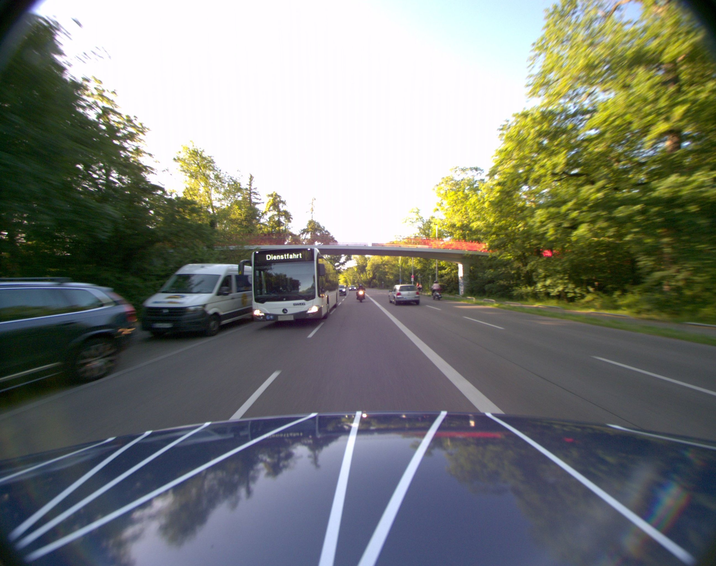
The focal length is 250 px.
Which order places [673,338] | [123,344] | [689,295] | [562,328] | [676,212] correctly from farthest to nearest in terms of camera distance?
[689,295], [676,212], [562,328], [673,338], [123,344]

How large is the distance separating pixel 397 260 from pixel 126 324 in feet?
236

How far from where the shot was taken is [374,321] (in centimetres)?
1102

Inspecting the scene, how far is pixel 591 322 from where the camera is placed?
29.2 feet

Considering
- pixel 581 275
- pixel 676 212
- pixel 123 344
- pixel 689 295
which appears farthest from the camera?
pixel 581 275

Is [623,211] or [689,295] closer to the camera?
[623,211]

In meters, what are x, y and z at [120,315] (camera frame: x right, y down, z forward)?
(-4.86, 0.60, 5.10)

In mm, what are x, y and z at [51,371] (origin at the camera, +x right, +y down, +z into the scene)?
(-4701, 1299, 3834)

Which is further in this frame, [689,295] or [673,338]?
[689,295]

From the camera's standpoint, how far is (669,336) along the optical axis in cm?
645

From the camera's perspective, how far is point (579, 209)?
32.6ft

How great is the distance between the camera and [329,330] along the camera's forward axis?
9305 millimetres

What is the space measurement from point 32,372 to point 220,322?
5.26 m

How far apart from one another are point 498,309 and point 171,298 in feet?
48.3

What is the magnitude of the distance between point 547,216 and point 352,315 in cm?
991

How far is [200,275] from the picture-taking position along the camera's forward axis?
8.98 meters

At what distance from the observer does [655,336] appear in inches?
262

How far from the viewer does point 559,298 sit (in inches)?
782

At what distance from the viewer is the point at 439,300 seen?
2057cm

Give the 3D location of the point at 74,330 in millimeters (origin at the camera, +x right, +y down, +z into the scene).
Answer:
(-4751, 744, 4195)

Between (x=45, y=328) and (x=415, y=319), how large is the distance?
10.3 meters

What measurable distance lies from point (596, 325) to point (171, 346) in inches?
530

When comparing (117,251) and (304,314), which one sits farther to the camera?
(117,251)
